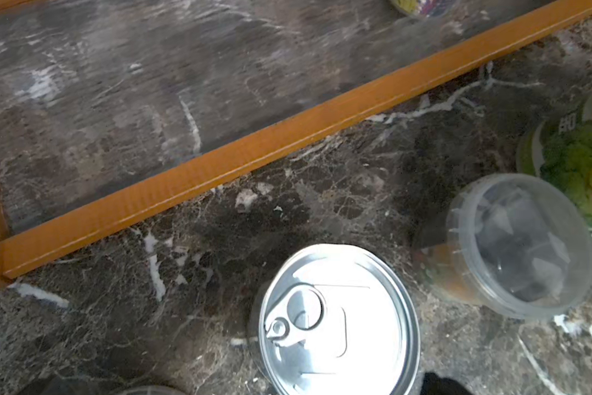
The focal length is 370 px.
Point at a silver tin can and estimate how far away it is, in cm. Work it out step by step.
Location: (334, 317)
Edge pixels: (273, 383), (406, 290)
Apparent span = √((406 - 273)² + (383 - 290)²) = 162 px
Physical span ≈ 7.5 cm
Depth = focal length · physical span / apparent span = 370 · 7.5 / 162 = 17.1 cm
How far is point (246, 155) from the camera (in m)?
0.23
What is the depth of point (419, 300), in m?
0.24
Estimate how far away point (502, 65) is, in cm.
29.7
